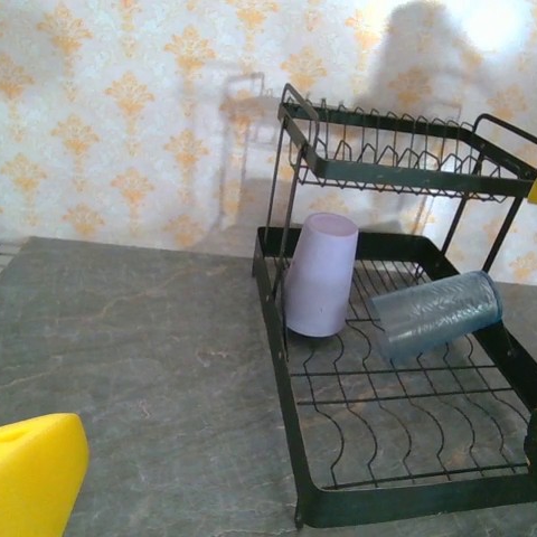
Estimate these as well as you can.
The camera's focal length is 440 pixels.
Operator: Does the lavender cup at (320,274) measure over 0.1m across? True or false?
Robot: False
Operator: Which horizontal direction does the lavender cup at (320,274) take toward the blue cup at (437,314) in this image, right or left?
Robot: Right
